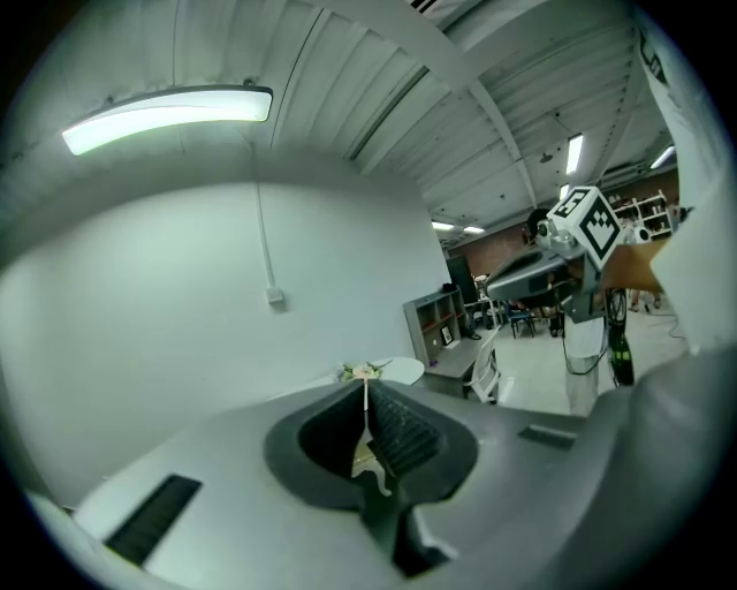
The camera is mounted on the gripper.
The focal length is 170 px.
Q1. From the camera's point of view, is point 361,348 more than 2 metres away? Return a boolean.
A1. false

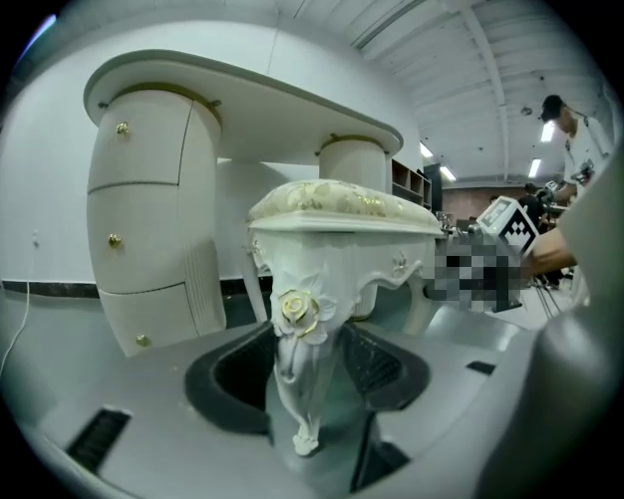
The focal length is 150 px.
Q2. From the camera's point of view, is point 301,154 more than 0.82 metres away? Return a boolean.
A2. false

